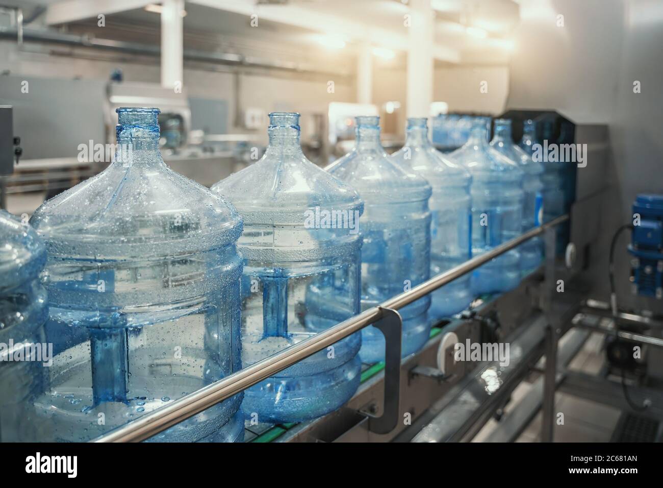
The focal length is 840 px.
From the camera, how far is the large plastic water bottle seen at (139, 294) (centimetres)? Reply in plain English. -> Maybe 110.8 centimeters.
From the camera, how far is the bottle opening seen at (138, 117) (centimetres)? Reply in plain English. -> About 110.0 centimeters from the camera.
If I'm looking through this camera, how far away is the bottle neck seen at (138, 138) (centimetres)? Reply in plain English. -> Roughly 113.1 centimeters from the viewpoint.
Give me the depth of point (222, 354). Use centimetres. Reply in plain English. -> About 122.5 centimeters.
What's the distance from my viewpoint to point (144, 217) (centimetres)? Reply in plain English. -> The depth is 110.5 centimeters.
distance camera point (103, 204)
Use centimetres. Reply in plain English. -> That's 111.6 centimeters.
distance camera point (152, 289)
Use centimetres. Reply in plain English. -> Approximately 112.5 centimeters.
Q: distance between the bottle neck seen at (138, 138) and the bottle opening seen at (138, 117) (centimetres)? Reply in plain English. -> Around 4.0 centimeters.
